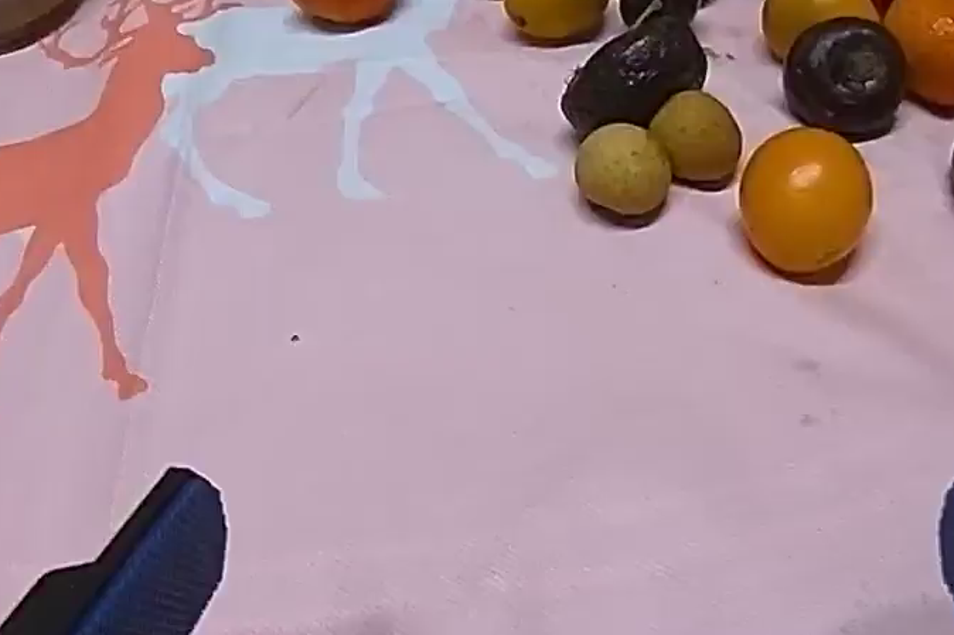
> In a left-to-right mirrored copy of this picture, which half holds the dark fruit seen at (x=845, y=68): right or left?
Left.
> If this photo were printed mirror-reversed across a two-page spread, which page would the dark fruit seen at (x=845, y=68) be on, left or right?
Left.
